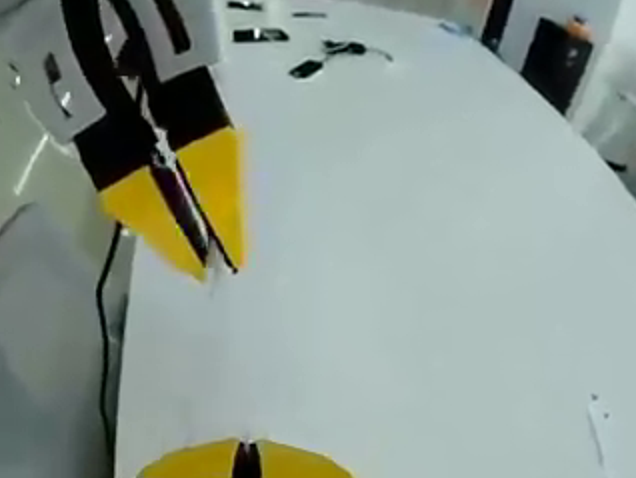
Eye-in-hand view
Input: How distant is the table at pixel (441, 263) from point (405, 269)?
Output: 0.063 metres
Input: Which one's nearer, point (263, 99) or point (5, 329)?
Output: point (5, 329)
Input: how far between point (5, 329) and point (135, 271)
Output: 0.198 metres
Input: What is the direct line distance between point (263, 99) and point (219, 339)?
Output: 0.539 metres
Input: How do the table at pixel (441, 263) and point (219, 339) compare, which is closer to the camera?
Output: point (219, 339)
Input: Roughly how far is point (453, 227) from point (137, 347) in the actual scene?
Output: 0.489 metres
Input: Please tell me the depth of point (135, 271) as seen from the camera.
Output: 0.466 metres
